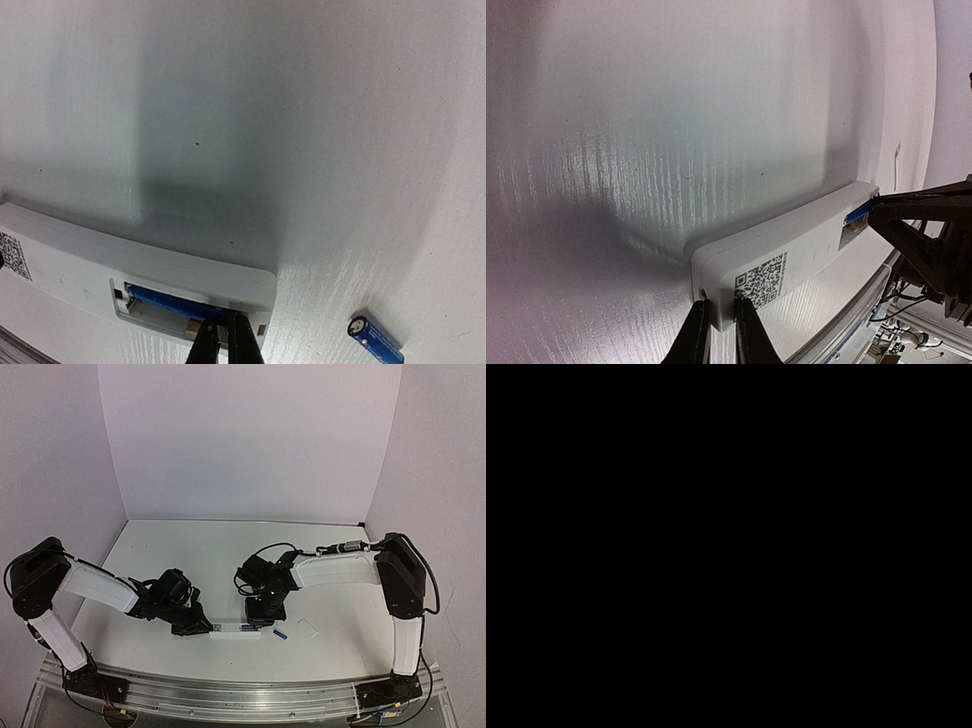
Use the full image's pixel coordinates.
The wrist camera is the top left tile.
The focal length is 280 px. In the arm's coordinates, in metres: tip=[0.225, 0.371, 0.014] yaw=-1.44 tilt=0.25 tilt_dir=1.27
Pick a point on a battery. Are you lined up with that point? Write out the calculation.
Battery: at (173, 299)
Going straight down, the gripper lands at: (224, 326)
Gap right in the picture ≈ -0.019 m
Gap up in the picture ≈ 0.008 m
Picture right, in the arm's axes = (cos(yaw), sin(yaw)) = (cos(-1.44), sin(-1.44)) = (0.130, -0.991)
Picture up, in the arm's axes = (-sin(yaw), cos(yaw)) = (0.991, 0.130)
Move = gap right × picture right + gap up × picture up = -0.019 × (0.130, -0.991) + 0.008 × (0.991, 0.130) = (0.005, 0.020) m
Goal = tip + move = (0.225, 0.371) + (0.005, 0.020) = (0.230, 0.391) m
Length of the move = √(0.005² + 0.020²) = 0.021 m
Lined up (within 0.02 m)? 0.021 ≥ 0.02, so no
